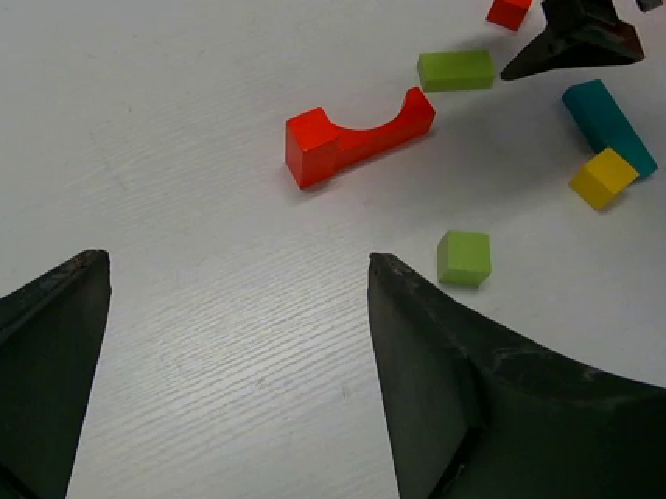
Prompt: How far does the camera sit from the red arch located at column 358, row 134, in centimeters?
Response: 39.6cm.

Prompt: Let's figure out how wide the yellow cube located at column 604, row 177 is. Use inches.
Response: 1.3in.

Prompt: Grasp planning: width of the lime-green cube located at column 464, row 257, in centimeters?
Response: 3.0cm.

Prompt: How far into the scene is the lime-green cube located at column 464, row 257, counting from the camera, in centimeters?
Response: 35.9cm.

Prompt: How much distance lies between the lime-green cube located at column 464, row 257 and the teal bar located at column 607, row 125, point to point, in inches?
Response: 5.9in.

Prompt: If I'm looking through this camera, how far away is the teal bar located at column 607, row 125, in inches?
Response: 16.1in.

